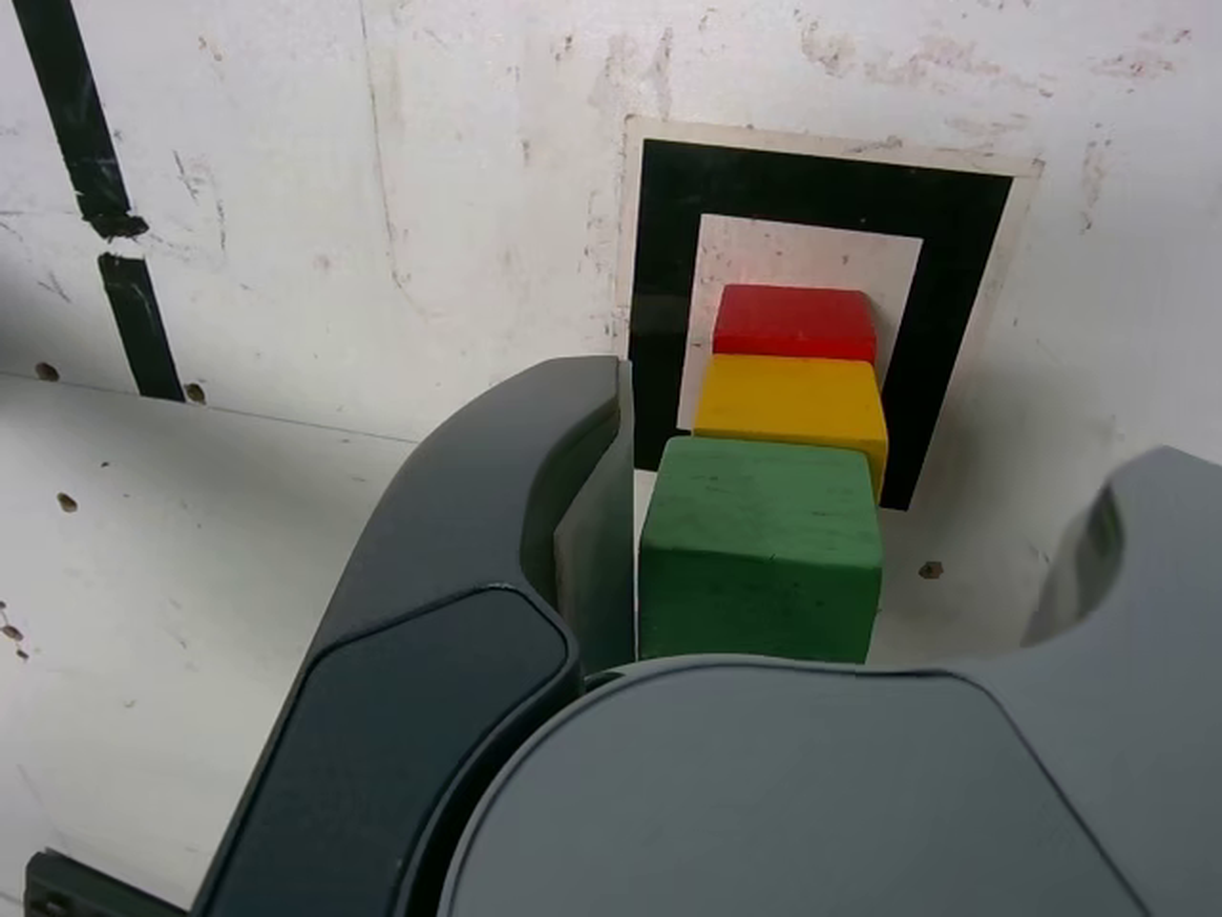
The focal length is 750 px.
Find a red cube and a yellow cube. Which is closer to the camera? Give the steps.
Red cube: at (760, 319), depth ≈ 19.2 cm
Yellow cube: at (774, 400), depth ≈ 16.1 cm
Compare the depths: 16.1 < 19.2
Answer: yellow cube
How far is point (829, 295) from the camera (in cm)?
20.8
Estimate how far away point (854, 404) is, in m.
0.158
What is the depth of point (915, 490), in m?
0.239
